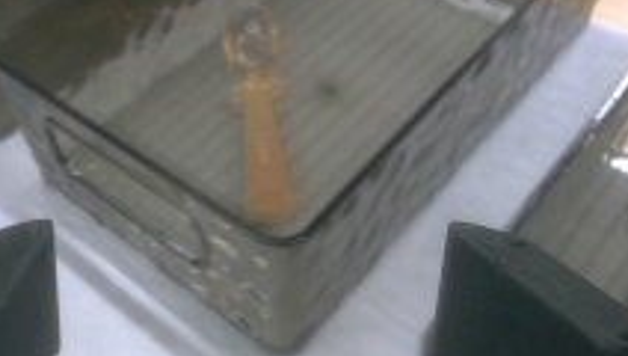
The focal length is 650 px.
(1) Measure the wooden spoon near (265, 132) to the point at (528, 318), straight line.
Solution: roughly 22.7 cm
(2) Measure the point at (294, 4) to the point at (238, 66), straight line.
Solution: roughly 6.7 cm
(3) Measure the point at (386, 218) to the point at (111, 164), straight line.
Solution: roughly 10.1 cm
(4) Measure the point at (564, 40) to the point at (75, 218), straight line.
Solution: roughly 24.6 cm
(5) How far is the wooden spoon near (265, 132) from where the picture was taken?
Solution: roughly 30.1 cm
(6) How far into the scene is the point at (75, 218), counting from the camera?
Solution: roughly 27.6 cm
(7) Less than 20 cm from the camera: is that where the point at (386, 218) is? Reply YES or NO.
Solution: NO
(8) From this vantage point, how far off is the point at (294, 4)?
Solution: roughly 37.8 cm
